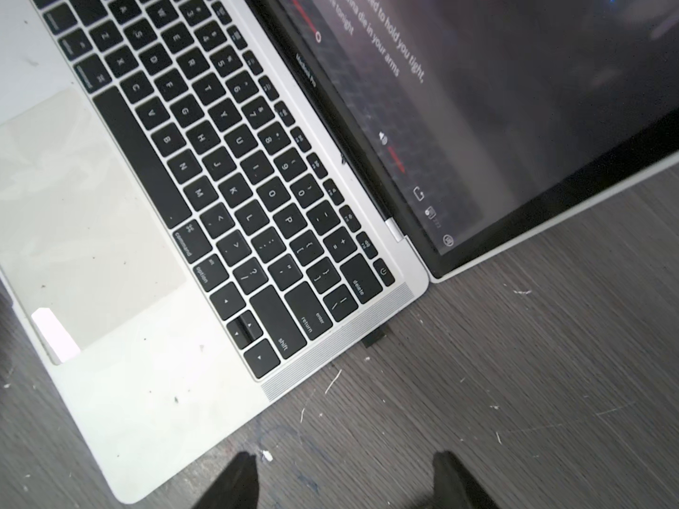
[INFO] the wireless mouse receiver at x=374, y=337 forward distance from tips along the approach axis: 3.9 inches
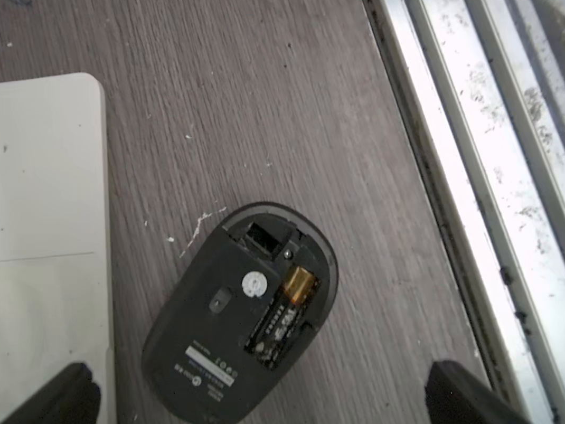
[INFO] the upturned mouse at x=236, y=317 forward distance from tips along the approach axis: 1.8 inches
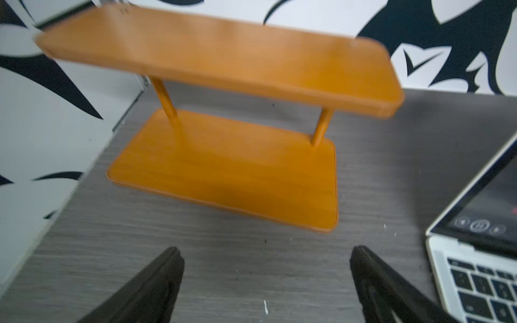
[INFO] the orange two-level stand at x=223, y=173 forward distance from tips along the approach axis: 5.3 inches
